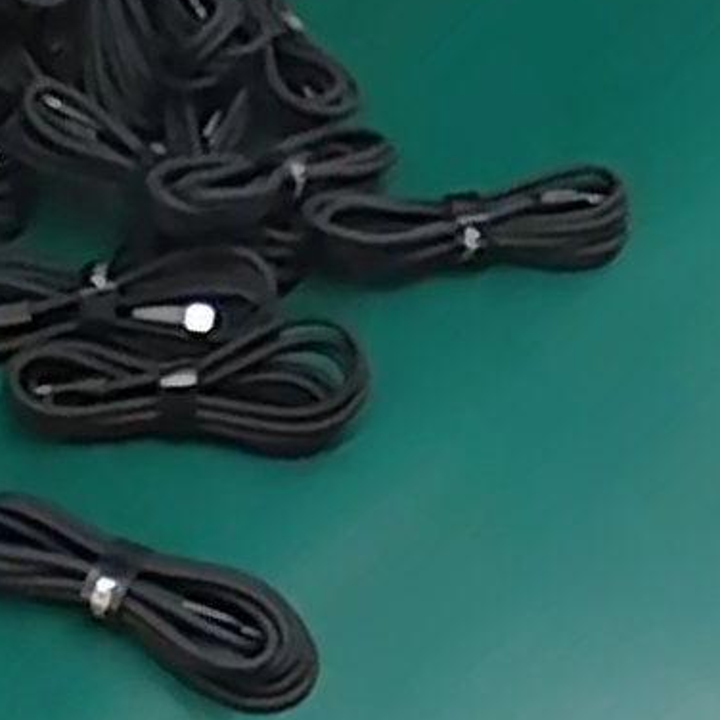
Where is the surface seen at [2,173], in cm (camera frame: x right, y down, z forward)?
(-12.7, -6.7, 54.6)

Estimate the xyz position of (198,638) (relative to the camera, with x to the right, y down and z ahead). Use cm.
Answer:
(-4.7, 8.1, 43.8)

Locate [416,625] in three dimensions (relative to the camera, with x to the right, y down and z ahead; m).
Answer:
(0.017, 0.080, 0.462)

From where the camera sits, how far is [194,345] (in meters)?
0.50

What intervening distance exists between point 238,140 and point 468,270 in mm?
99

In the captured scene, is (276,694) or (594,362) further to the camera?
(594,362)

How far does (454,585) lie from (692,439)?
0.10m

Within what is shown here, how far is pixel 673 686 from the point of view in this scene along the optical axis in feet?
1.49

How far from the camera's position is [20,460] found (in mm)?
477

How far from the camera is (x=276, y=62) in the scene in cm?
57.5

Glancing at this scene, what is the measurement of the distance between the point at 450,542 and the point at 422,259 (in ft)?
0.33

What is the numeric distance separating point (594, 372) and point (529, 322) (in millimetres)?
27

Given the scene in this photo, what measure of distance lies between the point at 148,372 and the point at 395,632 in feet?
0.38

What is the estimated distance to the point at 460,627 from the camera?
18.32 inches

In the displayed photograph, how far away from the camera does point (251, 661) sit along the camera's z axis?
0.44m

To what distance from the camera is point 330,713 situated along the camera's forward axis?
1.447ft

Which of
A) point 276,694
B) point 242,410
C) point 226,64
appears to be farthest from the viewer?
point 226,64

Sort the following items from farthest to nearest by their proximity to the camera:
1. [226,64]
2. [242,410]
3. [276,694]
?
[226,64] > [242,410] > [276,694]

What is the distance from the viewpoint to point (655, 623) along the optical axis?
1.560 ft

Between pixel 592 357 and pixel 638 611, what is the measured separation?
0.300 feet

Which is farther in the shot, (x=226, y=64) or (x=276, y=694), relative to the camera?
(x=226, y=64)

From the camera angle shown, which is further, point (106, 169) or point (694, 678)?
point (106, 169)

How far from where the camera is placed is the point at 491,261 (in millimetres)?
535
